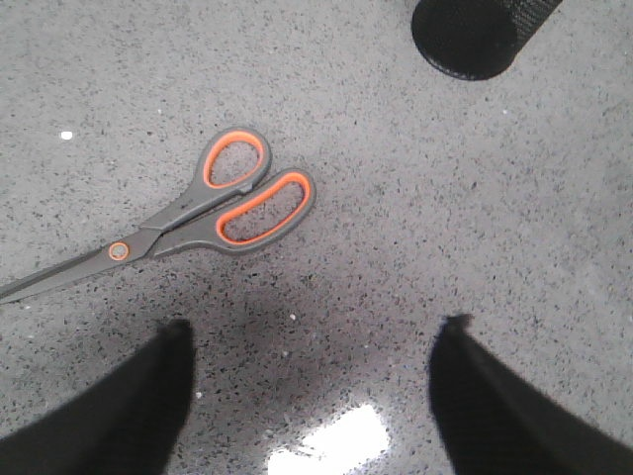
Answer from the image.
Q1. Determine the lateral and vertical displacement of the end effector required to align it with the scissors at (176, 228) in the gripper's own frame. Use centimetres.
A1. 8.1 left and 3.6 down

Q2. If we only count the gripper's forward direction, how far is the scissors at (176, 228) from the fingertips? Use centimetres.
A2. 17.5

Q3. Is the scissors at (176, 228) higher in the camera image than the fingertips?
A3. Yep.

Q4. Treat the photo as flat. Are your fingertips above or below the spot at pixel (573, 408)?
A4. Above.

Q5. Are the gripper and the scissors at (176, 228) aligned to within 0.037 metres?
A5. Nope.

